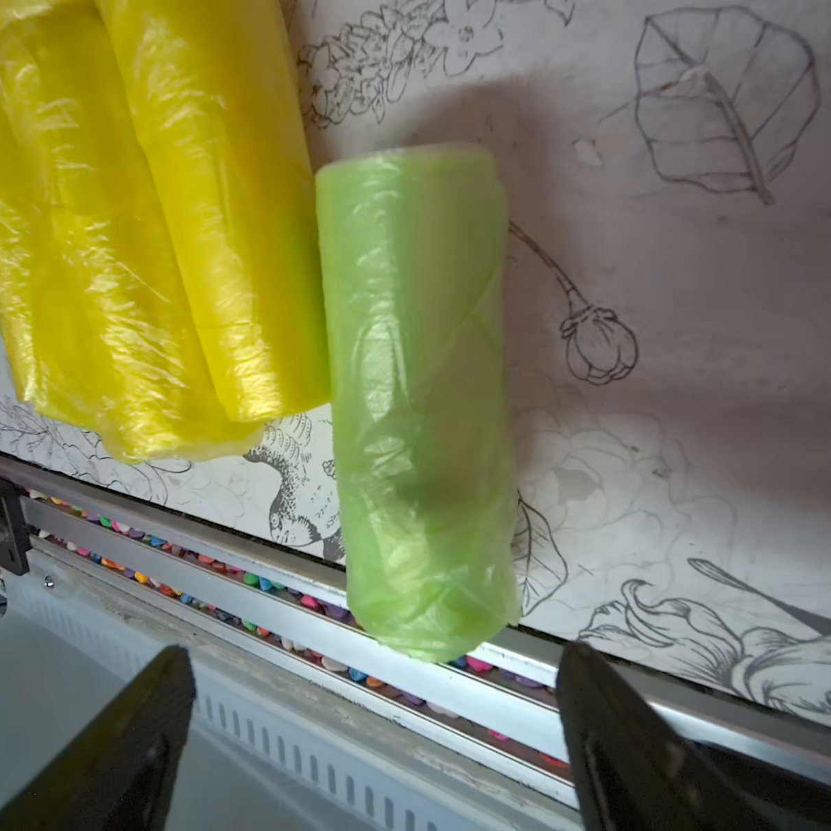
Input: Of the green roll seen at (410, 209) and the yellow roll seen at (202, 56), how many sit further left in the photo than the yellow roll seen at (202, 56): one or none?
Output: None
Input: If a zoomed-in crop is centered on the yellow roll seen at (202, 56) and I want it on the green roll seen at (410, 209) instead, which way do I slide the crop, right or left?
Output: Right
